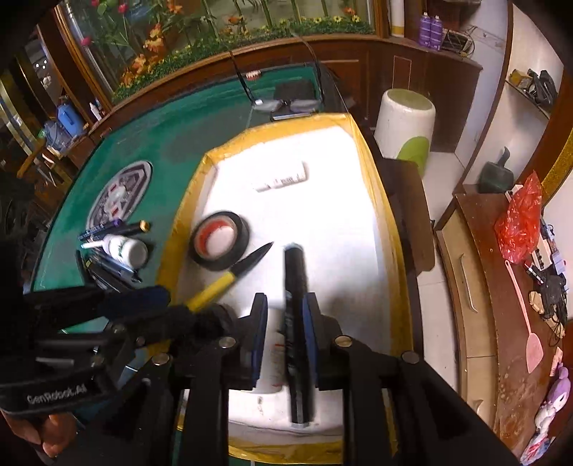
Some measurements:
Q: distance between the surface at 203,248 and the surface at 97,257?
Close to 21.1 cm.
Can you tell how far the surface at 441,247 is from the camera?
Estimated at 80.2 cm.
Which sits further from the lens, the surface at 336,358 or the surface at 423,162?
The surface at 423,162, I'd say.
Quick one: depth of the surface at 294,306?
Close to 15.3 cm.
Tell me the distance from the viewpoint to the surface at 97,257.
24.7 cm from the camera.
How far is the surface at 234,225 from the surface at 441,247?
I get 95.4 cm.
